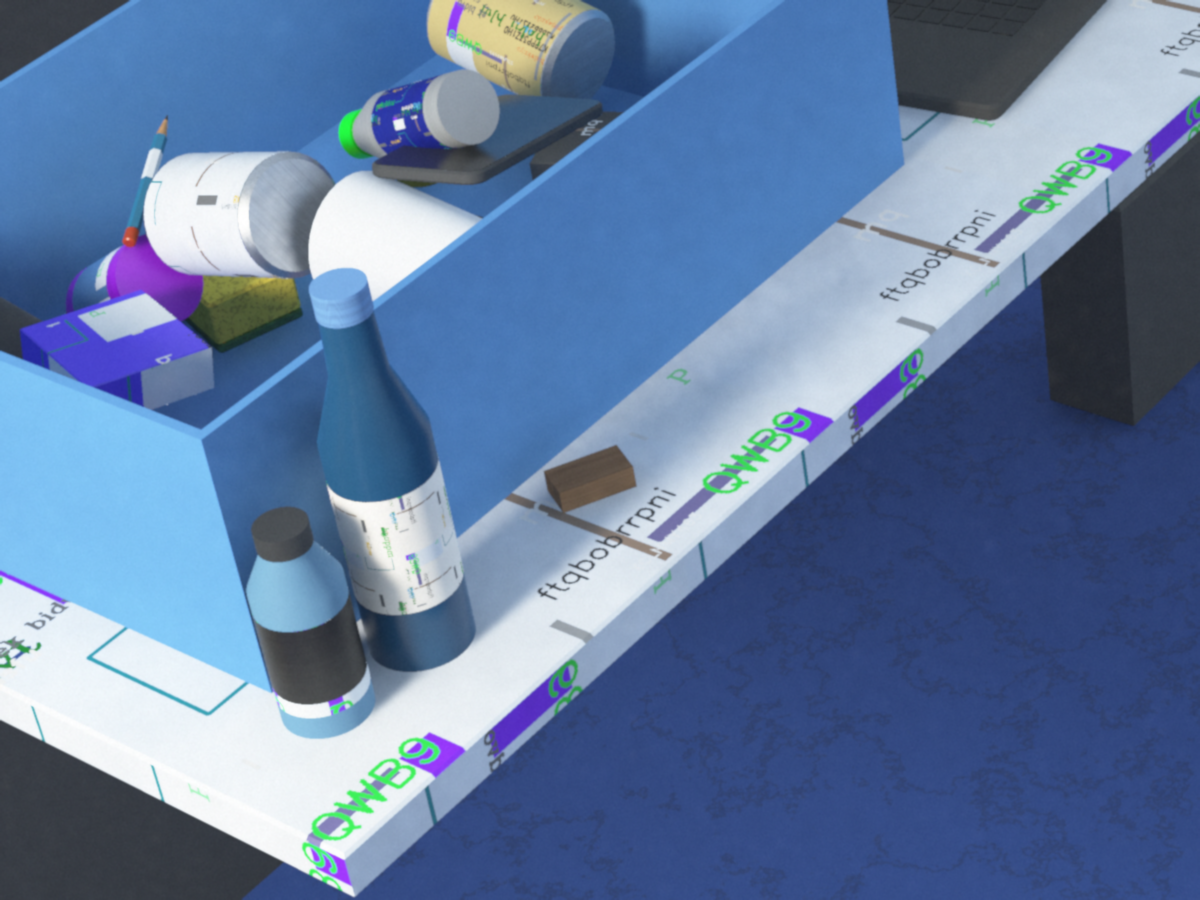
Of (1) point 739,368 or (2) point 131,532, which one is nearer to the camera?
(2) point 131,532

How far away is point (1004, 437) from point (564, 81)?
4.280 ft

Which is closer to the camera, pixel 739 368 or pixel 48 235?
pixel 739 368

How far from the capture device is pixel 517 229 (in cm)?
172.6

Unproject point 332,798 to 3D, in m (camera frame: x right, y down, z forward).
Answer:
(-0.138, 0.179, 1.597)

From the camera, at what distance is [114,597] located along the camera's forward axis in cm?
173.1

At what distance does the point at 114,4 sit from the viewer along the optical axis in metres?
2.423

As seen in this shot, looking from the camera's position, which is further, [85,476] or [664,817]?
[664,817]

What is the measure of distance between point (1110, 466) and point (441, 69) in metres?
1.192

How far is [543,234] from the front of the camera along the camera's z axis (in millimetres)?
1746

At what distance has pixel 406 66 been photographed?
2211mm

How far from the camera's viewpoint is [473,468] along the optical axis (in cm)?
175.6

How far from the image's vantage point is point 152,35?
201.2cm

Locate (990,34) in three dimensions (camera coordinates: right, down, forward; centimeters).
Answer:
(26.6, -28.3, 211.6)

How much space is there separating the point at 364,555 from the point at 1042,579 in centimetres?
152.7

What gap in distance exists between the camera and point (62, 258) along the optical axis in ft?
6.580

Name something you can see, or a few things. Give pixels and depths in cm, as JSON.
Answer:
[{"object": "bottle", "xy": [423, 116], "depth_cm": 181.8}]

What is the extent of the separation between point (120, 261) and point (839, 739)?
1213 mm
